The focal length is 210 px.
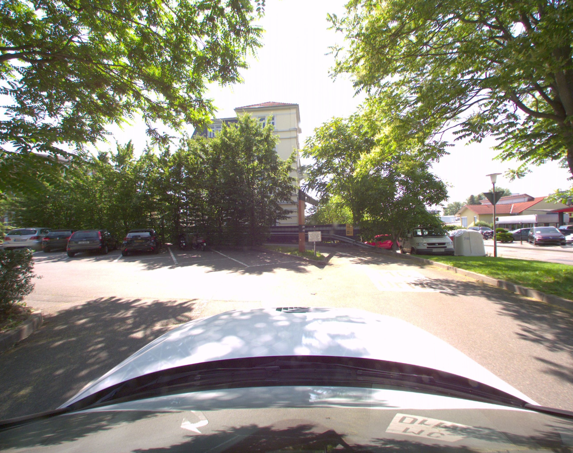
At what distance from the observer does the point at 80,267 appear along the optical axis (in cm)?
902

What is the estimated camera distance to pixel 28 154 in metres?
3.86

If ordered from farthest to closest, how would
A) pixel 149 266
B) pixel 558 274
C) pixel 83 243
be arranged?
pixel 83 243
pixel 149 266
pixel 558 274

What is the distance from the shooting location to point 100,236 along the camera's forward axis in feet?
40.7

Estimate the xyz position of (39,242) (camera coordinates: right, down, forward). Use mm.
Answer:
(-17501, 1209, 14932)

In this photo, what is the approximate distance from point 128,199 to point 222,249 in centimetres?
781

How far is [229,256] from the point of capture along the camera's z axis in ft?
37.0

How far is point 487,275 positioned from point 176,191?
1595 cm

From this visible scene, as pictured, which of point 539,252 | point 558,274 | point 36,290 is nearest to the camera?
point 36,290

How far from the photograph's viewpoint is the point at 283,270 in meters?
7.99

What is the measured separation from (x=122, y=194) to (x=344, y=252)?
15800mm

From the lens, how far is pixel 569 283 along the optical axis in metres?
4.50

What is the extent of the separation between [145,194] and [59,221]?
9491 mm

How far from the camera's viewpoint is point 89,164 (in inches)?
180

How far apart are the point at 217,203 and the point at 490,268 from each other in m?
13.5

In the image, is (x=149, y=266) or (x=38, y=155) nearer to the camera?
(x=38, y=155)

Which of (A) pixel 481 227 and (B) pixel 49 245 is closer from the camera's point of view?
(B) pixel 49 245

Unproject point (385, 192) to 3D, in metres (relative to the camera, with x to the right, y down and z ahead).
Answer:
(5.08, -1.71, 11.49)

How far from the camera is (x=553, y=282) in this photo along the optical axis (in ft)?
15.6

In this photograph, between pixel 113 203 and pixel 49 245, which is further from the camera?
pixel 113 203

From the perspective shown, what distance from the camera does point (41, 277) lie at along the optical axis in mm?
3953

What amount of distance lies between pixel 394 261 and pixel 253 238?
346 inches

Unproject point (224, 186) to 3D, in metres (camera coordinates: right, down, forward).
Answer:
(-3.87, -2.22, 12.57)
